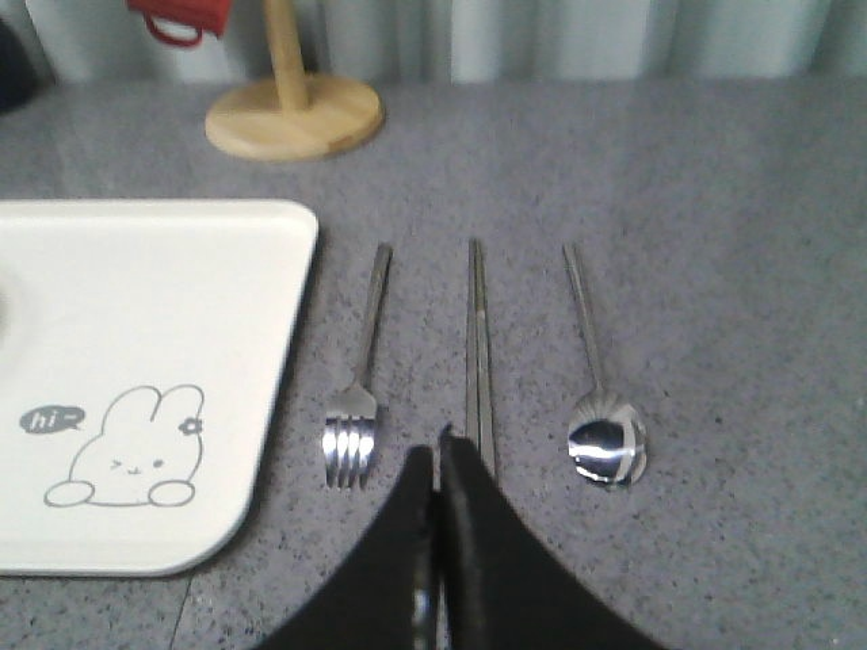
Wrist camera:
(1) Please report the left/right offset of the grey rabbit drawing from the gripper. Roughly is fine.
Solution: left: 14 cm
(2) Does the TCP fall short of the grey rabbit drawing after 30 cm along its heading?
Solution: no
